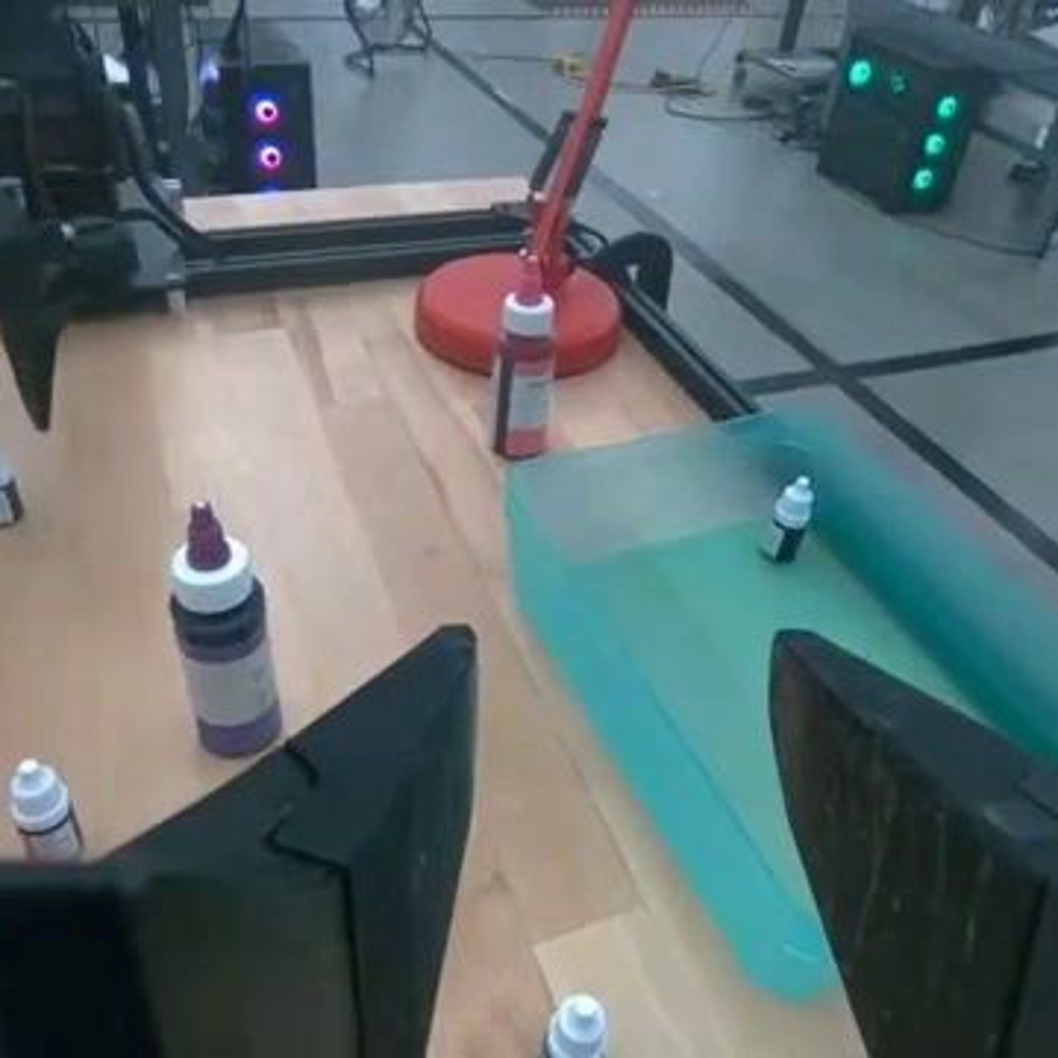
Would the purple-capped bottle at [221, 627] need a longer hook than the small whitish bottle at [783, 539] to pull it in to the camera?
no
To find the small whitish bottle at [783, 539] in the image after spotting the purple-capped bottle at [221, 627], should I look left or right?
right
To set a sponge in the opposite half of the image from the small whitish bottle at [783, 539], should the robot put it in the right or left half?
left
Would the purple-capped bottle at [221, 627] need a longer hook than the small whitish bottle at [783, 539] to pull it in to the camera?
no
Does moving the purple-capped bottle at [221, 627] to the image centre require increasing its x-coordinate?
yes
